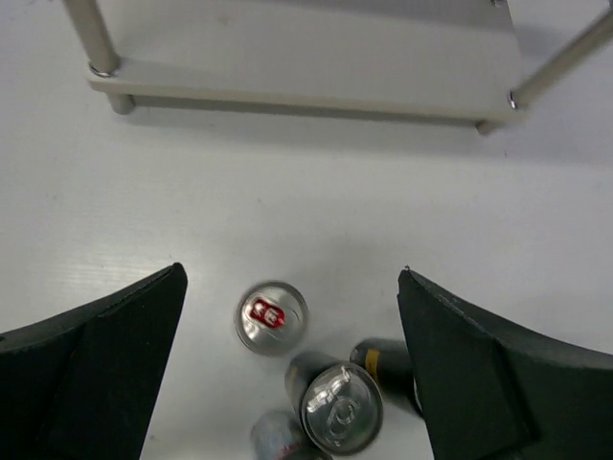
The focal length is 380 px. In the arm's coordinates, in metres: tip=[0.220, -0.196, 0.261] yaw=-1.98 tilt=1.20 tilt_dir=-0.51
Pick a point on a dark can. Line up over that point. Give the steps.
Dark can: pixel (335, 397)
Where the gripper would land: (253, 306)
Offset right in the image ≈ 0.054 m
Offset up in the image ≈ -0.056 m
Image right, in the arm's axes = (cos(yaw), sin(yaw)) = (cos(-1.98), sin(-1.98)) = (-0.398, -0.917)
Image up, in the arm's axes = (-sin(yaw), cos(yaw)) = (0.917, -0.398)
Move = offset right × image right + offset up × image up = 0.054 × (-0.398, -0.917) + (-0.056) × (0.917, -0.398) = (-0.073, -0.027) m
New position = tip + move = (0.220, -0.196) + (-0.073, -0.027) = (0.147, -0.223) m
Length of the move = √((-0.073)² + (-0.027)²) = 0.078 m
Lined up before the move (within 0.02 m)? 0.078 ≥ 0.02, so no
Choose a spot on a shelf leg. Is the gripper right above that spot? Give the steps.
Shelf leg: pixel (99, 57)
Where the gripper would land: (253, 306)
Offset right in the image ≈ -0.147 m
Offset up in the image ≈ 0.220 m
Image right, in the arm's axes = (cos(yaw), sin(yaw)) = (cos(-1.98), sin(-1.98)) = (-0.398, -0.917)
Image up, in the arm's axes = (-sin(yaw), cos(yaw)) = (0.917, -0.398)
Move = offset right × image right + offset up × image up = -0.147 × (-0.398, -0.917) + 0.220 × (0.917, -0.398) = (0.260, 0.047) m
New position = tip + move = (0.220, -0.196) + (0.260, 0.047) = (0.480, -0.149) m
Length of the move = √(0.260² + 0.047²) = 0.264 m
Lined up (within 0.02 m)? 0.264 ≥ 0.02, so no
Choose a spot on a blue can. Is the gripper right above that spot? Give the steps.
Blue can: pixel (283, 438)
Where the gripper would land: (253, 306)
Offset right in the image ≈ 0.031 m
Offset up in the image ≈ -0.089 m
Image right, in the arm's axes = (cos(yaw), sin(yaw)) = (cos(-1.98), sin(-1.98)) = (-0.398, -0.917)
Image up, in the arm's axes = (-sin(yaw), cos(yaw)) = (0.917, -0.398)
Move = offset right × image right + offset up × image up = 0.031 × (-0.398, -0.917) + (-0.089) × (0.917, -0.398) = (-0.094, 0.007) m
New position = tip + move = (0.220, -0.196) + (-0.094, 0.007) = (0.126, -0.189) m
Length of the move = √((-0.094)² + 0.007²) = 0.094 m
Lined up (within 0.02 m)? 0.094 ≥ 0.02, so no
